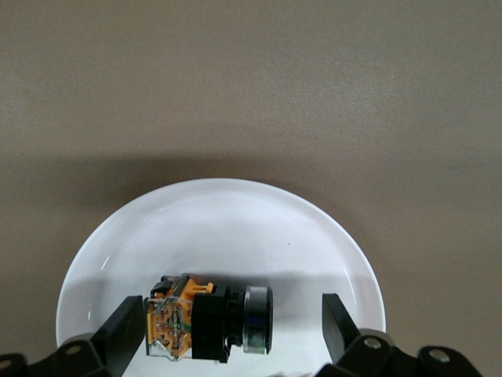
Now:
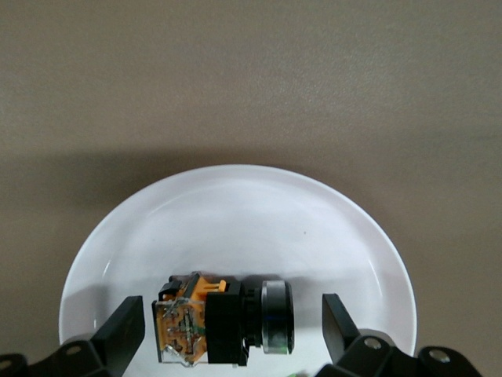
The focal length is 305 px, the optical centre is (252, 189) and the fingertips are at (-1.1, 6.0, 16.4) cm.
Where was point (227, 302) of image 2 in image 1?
[213, 303]
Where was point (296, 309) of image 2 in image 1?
[275, 314]
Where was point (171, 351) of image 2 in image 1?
[158, 345]
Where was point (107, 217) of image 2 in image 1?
[108, 219]
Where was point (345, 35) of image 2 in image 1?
[334, 68]
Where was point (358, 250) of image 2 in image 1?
[336, 262]
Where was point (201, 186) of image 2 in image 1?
[197, 195]
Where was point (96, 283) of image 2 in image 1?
[93, 278]
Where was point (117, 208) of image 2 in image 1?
[117, 211]
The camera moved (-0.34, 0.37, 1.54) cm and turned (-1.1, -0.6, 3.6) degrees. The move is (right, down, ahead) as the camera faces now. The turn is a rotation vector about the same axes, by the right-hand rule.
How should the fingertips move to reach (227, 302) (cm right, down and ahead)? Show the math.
Same point in image 1: (213, 303)
Lens distortion: small
With the camera's turn undone = (213, 303) rotated by (1.1, 0.6, -3.6) degrees = (223, 298)
Shift in x = 223 − 227 = -4 px, too small to triangulate
Estimated depth ≈ 14.3 cm
Right of the camera = (x − centre x) × depth / focal length = (227 − 252) × 14.3 / 305 = -1.2 cm
Down from the camera = (y − centre y) × depth / focal length = (302 − 189) × 14.3 / 305 = 5.3 cm
From the fingertips = (right, down, depth) − fingertips = (-1.2, 5.3, 14.3) − (-1.1, 6.0, 16.4) = (-0.1, -0.7, -2.1) cm
Between the fingers? yes
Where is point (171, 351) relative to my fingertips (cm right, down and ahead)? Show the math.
Same point in image 1: (158, 345)
Lens distortion: small
With the camera's turn undone = (158, 345) rotated by (1.1, 0.6, -3.6) degrees = (172, 343)
Shift in y = 343 − 351 = -8 px, too small to triangulate
Estimated depth ≈ 14.4 cm
Right of the camera = (x − centre x) × depth / focal length = (171 − 252) × 14.4 / 305 = -3.8 cm
Down from the camera = (y − centre y) × depth / focal length = (351 − 189) × 14.4 / 305 = 7.6 cm
From the fingertips = (right, down, depth) − fingertips = (-3.8, 7.6, 14.4) − (-1.1, 6.0, 16.4) = (-2.7, 1.6, -2.0) cm
Between the fingers? maybe
